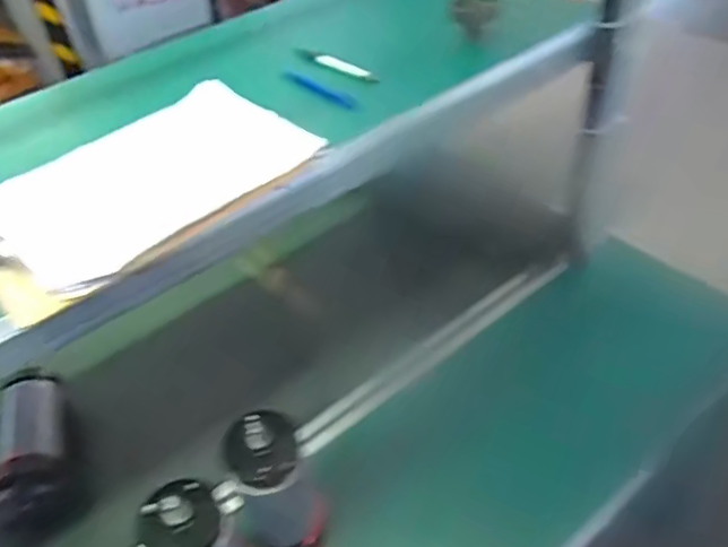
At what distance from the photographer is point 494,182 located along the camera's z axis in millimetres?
1119

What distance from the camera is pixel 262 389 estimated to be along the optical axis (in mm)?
1219

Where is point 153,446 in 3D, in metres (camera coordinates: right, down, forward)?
(-0.385, 0.317, 1.186)

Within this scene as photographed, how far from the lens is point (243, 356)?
1199mm

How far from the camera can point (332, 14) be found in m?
1.148

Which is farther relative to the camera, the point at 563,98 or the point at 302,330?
the point at 302,330

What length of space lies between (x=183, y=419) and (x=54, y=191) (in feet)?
1.945

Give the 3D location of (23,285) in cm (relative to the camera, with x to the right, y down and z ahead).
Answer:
(-29.4, 1.0, 55.9)

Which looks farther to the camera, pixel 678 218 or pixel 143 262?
pixel 678 218

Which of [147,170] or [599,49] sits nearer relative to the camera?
[147,170]

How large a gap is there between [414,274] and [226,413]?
43.9 cm

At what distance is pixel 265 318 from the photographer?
3.874 feet

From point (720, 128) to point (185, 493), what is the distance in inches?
38.20

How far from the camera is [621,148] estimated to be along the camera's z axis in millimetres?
1027

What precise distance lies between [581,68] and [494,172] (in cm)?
25.1

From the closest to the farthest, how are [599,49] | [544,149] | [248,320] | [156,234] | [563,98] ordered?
[156,234], [599,49], [563,98], [544,149], [248,320]

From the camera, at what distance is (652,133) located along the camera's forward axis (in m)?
1.001

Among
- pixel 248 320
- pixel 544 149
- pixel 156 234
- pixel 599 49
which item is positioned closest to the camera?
pixel 156 234

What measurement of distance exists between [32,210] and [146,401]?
0.552 metres

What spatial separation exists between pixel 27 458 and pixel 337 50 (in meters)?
0.840

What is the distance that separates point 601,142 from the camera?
1021 mm

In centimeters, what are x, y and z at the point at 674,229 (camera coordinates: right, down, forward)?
(60.8, -8.5, 127.2)

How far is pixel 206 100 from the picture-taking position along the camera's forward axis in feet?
2.536
